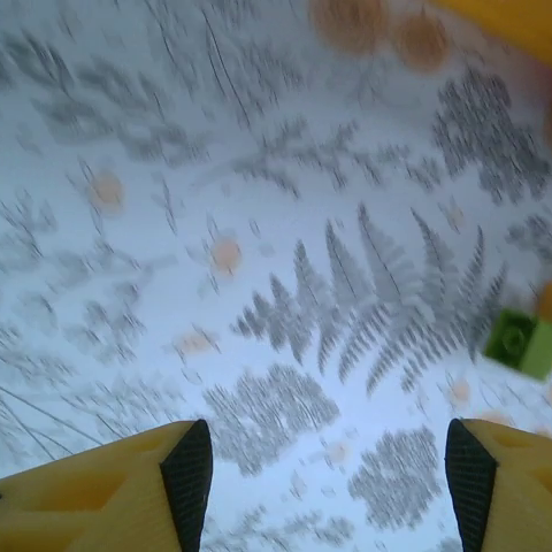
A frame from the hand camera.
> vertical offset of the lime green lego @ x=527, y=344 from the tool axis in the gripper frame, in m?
It's 0.062 m down in the gripper's frame.
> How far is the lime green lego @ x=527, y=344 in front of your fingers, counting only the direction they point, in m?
Around 0.126 m forward.
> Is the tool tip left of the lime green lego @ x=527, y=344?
yes
